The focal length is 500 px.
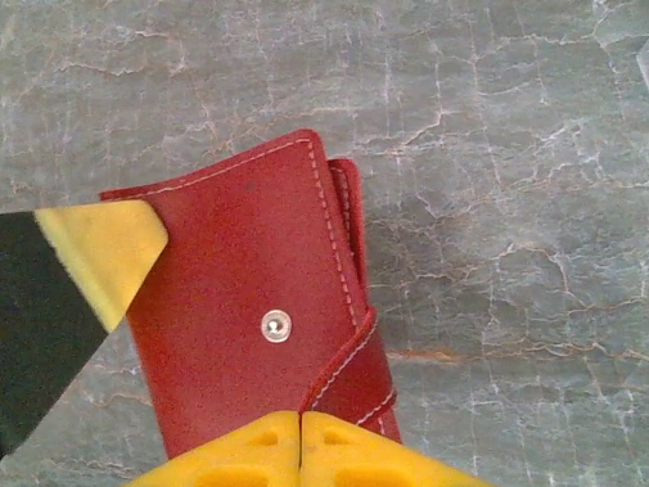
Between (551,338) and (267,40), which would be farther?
(267,40)

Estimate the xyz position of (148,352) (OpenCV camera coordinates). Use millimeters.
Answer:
(-56, 35, 157)

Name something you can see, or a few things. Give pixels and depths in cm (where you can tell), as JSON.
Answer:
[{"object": "silver snap stud", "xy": [274, 325], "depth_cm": 14.4}, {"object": "closure strap", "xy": [355, 355]}]

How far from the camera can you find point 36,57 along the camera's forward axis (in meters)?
0.311

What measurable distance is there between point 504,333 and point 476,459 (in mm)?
51

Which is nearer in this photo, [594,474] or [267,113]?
[594,474]

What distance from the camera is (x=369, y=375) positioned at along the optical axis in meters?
0.130

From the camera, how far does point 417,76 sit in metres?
0.208

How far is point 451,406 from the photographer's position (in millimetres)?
201

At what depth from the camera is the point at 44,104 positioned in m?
0.308

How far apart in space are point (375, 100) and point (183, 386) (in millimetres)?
138

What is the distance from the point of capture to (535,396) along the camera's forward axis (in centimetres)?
18.8

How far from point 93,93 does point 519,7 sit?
9.10 inches

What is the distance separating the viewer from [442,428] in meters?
0.202

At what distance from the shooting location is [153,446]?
10.56 inches

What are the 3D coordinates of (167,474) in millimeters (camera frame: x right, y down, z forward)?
(-21, 32, 67)

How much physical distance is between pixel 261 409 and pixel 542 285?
112 mm

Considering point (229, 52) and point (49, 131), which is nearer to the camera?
point (229, 52)
